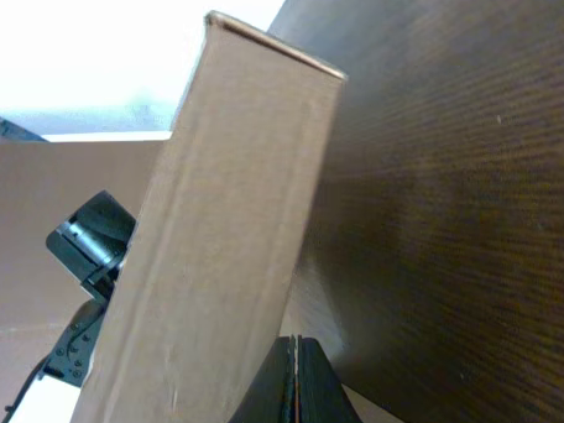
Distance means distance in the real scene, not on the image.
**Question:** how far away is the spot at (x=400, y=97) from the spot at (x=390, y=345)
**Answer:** It comes to 12 cm.

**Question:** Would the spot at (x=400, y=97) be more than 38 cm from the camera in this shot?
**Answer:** no

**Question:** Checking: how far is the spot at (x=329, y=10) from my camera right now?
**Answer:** It's roughly 23 cm from the lens.

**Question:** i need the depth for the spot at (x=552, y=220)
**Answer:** I'd estimate 11 cm.

